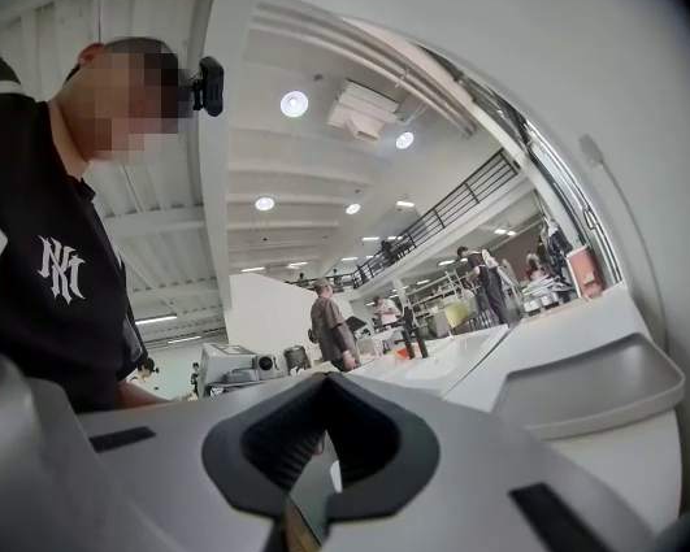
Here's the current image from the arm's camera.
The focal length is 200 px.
How far is pixel 316,195 from where the picture was taken, in feet? 18.0
Measure the straight-line distance from pixel 309,103 to pixel 422,125. I need it in feet. 9.8
how far away is pixel 498,344 from the camera in this shot
I need it in feet. 2.5
Give the depth of pixel 233,203 relative to the camera. I need it in feet. 14.5
Range to pixel 309,103, in feet? 10.2
what is distance of pixel 355,152 to the camera
I need it in feet. 15.2
